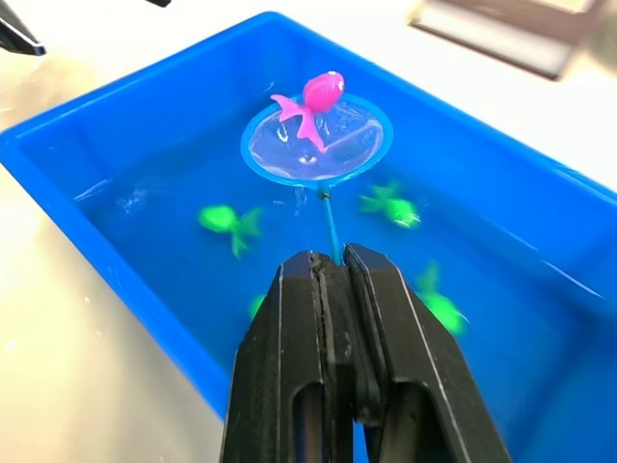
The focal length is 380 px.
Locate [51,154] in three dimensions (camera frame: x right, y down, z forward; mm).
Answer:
(-145, -42, 211)

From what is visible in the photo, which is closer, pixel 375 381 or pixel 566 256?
pixel 375 381

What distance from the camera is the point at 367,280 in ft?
0.23

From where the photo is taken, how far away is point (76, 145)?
0.22 metres

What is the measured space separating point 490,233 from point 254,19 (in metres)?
0.21

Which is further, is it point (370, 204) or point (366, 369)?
point (370, 204)

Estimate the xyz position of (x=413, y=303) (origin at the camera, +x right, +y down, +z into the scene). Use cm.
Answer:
(1.8, 1.3, 6.7)

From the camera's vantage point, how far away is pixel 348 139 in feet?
0.60

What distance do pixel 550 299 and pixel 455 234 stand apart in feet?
0.21

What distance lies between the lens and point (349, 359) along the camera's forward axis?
0.198ft

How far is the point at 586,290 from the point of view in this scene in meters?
0.21

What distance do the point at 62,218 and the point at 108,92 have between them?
0.294 ft

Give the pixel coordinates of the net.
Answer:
(316, 145)

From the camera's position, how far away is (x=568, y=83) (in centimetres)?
36.7

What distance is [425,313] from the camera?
6.5 centimetres

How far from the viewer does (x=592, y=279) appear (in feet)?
0.68

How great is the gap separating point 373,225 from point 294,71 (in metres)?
0.13

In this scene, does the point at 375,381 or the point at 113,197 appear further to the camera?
the point at 113,197
